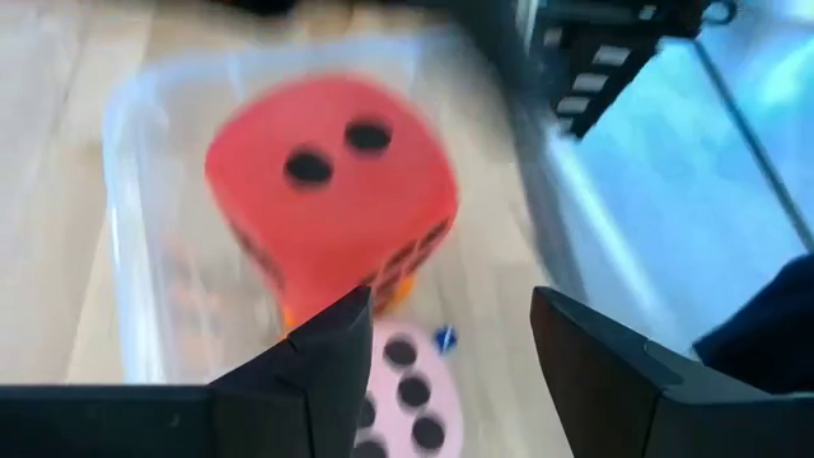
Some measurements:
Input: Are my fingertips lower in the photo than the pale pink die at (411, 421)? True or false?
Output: False.
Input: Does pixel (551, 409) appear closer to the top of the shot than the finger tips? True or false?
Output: False.
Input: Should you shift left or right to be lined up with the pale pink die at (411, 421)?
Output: The answer is left.
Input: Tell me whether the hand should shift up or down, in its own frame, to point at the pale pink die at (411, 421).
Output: The gripper should go down.
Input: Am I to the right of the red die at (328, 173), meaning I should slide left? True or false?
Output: True
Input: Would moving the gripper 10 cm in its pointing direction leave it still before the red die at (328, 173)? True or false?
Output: False
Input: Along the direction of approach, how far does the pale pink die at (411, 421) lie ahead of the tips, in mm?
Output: 52 mm along the approach axis.
